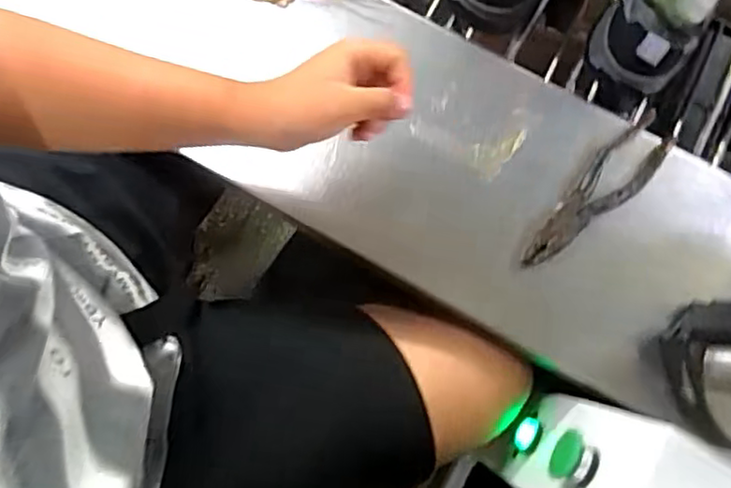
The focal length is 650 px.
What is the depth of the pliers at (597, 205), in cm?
59.9
